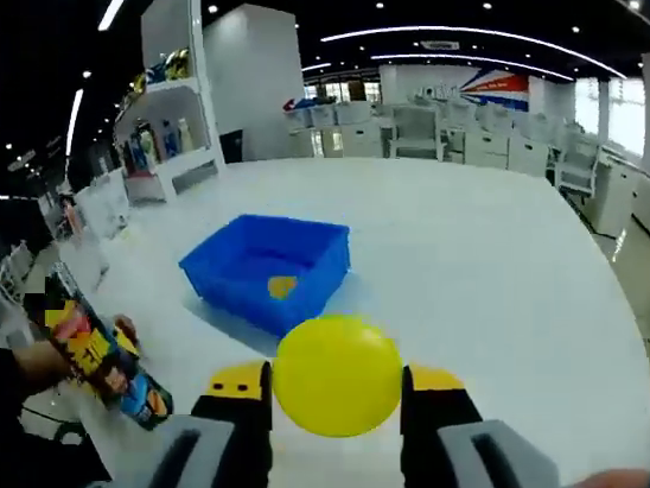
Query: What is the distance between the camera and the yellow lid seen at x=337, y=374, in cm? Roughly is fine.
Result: 9 cm.
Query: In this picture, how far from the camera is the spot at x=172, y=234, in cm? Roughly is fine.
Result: 64 cm.
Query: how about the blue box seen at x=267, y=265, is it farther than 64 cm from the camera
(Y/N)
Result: N.
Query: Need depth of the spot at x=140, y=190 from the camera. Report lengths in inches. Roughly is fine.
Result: 43 in.
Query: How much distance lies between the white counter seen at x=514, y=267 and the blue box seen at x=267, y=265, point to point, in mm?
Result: 431 mm.
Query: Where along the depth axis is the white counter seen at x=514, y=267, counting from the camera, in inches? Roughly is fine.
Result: 13 in.
